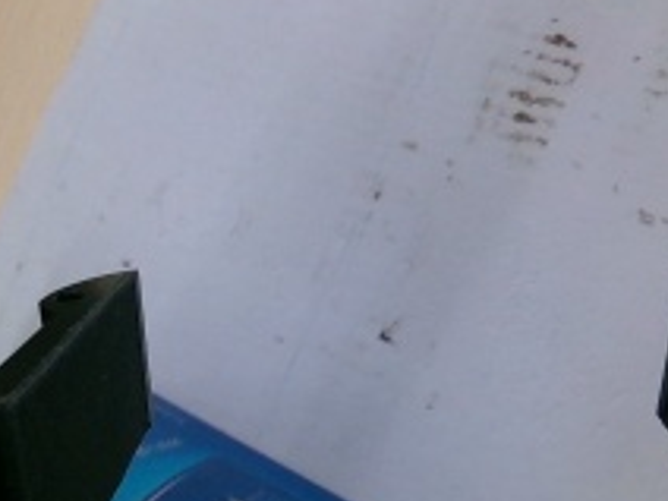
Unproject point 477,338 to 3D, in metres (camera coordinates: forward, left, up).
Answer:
(0.349, -0.074, -0.046)

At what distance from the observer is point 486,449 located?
0.339m

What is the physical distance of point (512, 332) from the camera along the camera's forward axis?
0.346 meters

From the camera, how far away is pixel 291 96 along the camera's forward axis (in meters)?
0.391

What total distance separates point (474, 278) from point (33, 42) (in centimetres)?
32.1

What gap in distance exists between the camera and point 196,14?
16.22 inches

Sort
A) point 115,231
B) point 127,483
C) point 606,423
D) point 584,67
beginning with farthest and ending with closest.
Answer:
point 115,231 → point 584,67 → point 606,423 → point 127,483

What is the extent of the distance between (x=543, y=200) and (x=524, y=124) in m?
0.042

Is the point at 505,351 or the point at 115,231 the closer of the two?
the point at 505,351

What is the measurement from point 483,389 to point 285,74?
20.5 cm

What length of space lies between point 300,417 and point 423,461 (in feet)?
0.225

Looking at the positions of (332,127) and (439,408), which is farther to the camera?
(332,127)

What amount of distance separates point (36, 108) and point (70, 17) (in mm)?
63

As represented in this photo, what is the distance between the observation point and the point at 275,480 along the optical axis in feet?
1.076

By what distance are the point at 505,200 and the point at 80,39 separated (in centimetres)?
27.2

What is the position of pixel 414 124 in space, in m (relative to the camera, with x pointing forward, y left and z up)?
(0.374, -0.043, 0.067)

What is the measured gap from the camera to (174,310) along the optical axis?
0.385 metres

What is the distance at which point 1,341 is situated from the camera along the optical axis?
404 millimetres

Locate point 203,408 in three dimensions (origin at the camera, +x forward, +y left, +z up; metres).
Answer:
(0.373, 0.072, -0.087)

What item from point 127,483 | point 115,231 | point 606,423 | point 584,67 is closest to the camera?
point 127,483

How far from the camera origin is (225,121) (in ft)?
1.303

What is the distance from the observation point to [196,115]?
0.402 metres

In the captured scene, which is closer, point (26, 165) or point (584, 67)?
point (584, 67)
